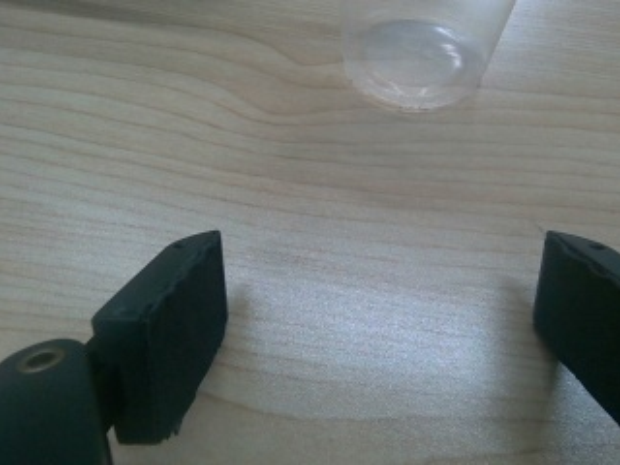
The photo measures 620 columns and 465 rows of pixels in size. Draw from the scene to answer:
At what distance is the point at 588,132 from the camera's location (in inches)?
4.94

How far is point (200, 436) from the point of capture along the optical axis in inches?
3.70

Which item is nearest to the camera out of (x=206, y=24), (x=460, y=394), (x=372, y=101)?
(x=460, y=394)

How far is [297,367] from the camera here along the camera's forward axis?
0.099 metres

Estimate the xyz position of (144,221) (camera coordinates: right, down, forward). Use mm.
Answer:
(-46, -3, 122)

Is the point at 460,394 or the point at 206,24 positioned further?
the point at 206,24

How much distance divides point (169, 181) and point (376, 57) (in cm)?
8.2

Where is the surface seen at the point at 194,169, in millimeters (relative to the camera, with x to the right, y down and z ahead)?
(-34, -19, 130)

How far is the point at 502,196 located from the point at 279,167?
0.216ft

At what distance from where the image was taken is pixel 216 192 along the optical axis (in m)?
0.125

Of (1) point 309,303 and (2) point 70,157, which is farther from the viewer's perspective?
(2) point 70,157

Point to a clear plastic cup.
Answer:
(419, 49)

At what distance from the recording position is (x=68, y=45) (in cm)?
16.3

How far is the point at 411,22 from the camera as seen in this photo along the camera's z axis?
0.135 metres

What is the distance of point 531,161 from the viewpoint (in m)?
0.122

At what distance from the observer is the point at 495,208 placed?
11.5 centimetres

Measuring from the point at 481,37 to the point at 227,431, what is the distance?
0.136 metres

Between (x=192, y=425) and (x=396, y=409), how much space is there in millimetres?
45
